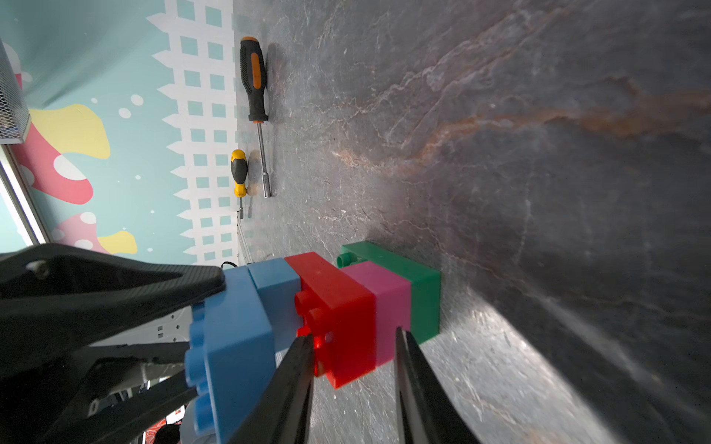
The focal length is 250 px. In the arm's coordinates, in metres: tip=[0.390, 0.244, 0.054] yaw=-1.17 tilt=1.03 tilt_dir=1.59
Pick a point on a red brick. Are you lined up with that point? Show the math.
Red brick: pixel (339, 300)
Spot straight below the gripper: (363, 359)
Offset right in the image ~ -0.009 m
Offset up in the image ~ 0.020 m
Image right, in the arm's axes = (cos(yaw), sin(yaw)) = (cos(-1.17), sin(-1.17)) = (0.390, -0.921)
Image up, in the arm's axes = (-sin(yaw), cos(yaw)) = (0.921, 0.390)
Move = offset right * image right + offset up * image up = -0.009 * (0.390, -0.921) + 0.020 * (0.921, 0.390) = (0.015, 0.016) m
New position = tip + move = (0.390, 0.244) + (0.015, 0.016) = (0.405, 0.260) m
Length of the move = sqrt(0.015**2 + 0.016**2) = 0.022 m
Lined up (within 0.02 m)? 0.022 >= 0.02, so no
